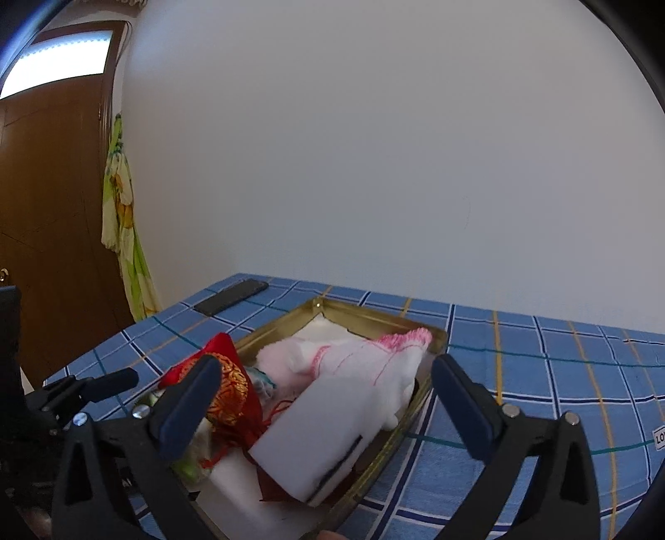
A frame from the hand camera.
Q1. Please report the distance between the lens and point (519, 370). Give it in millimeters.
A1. Approximately 219 millimeters

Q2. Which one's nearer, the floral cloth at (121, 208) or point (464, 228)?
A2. Point (464, 228)

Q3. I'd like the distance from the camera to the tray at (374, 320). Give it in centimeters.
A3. Approximately 29.9 centimeters

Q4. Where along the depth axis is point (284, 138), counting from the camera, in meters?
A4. Approximately 0.438 meters

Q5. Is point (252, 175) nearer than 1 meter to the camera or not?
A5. Yep

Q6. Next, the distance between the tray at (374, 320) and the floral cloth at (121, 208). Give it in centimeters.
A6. Approximately 118.8 centimeters

